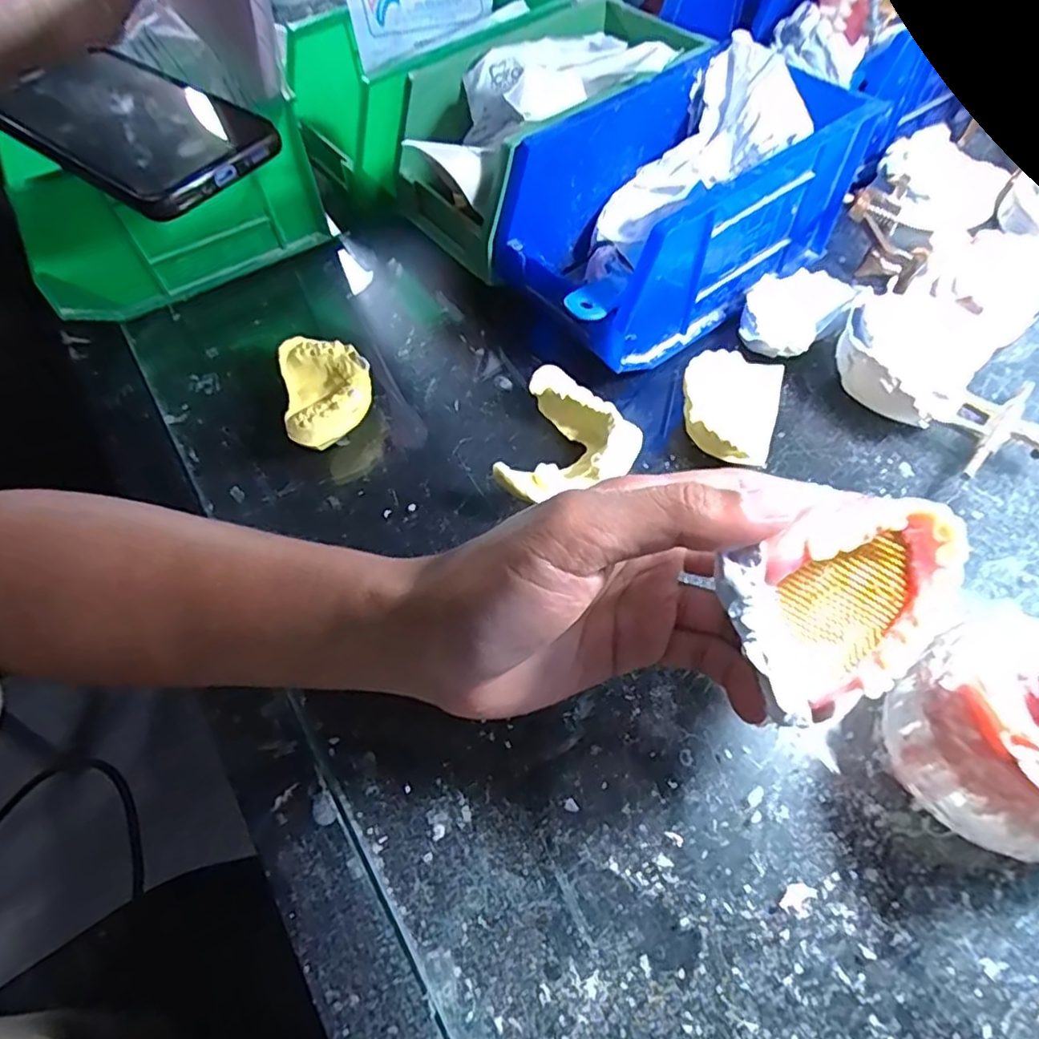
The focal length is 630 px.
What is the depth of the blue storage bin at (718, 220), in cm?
33.2
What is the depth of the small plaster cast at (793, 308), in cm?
33.1
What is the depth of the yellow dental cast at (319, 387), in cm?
32.5
